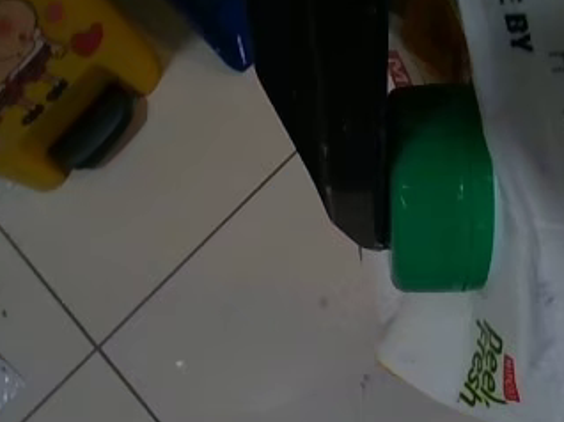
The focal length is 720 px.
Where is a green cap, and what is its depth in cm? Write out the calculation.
Pixel: (442, 195)
Opposite edges: (438, 85), (445, 289)
Span in the image = √((445 − 438)² + (289 − 85)²) = 204 px
Physical span ≈ 2.5 cm
Distance from the camera = focal length × physical span ÷ span in the image = 720 × 2.5 ÷ 204 = 8.8 cm
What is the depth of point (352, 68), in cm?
6.8
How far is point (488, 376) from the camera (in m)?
0.11
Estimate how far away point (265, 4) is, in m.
0.07
